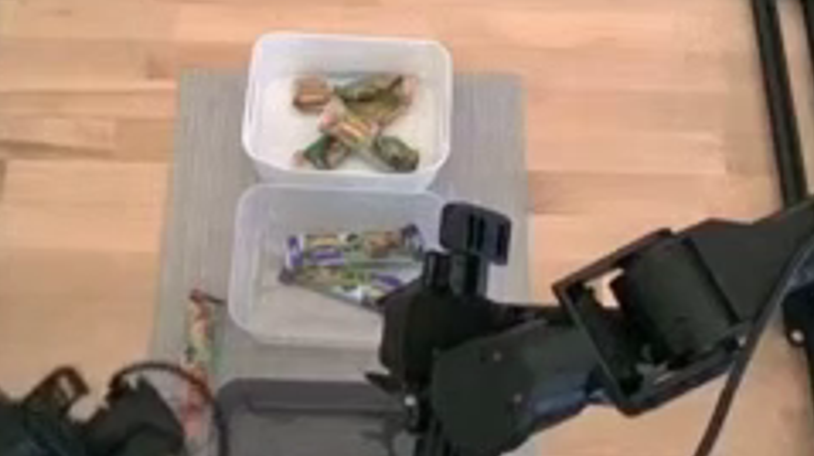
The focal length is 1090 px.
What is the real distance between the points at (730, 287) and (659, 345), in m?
0.049
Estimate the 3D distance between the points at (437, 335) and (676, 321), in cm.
14.3
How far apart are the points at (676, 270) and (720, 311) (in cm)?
3.0
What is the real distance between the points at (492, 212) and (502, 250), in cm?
2.6
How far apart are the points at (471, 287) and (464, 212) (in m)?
0.051
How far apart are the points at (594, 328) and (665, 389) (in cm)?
4.8
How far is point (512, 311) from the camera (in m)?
0.656
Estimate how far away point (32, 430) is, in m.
0.666
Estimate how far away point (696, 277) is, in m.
0.575
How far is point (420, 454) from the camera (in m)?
0.677
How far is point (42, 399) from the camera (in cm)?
83.5
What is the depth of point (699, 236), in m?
0.586
